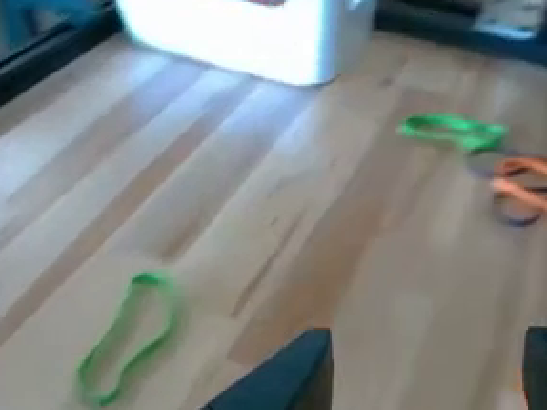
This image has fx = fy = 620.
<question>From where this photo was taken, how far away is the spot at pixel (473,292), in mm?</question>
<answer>315 mm</answer>
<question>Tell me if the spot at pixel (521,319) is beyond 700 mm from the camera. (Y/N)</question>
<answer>N</answer>
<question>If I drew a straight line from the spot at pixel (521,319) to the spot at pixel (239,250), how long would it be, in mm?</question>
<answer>155 mm</answer>
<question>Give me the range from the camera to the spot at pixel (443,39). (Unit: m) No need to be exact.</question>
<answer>0.54 m</answer>
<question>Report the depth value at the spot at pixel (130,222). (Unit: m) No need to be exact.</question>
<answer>0.37 m</answer>
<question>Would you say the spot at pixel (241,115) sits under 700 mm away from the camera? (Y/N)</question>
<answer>Y</answer>
